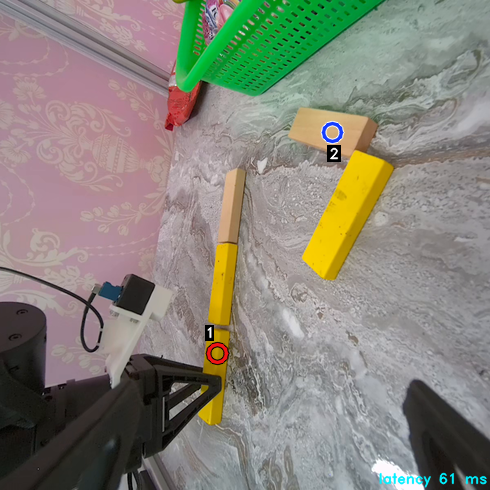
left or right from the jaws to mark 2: Right
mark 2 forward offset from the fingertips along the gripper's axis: 18.0 cm
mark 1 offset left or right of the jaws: Left 6.0 cm
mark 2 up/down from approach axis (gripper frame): Up 6.0 cm
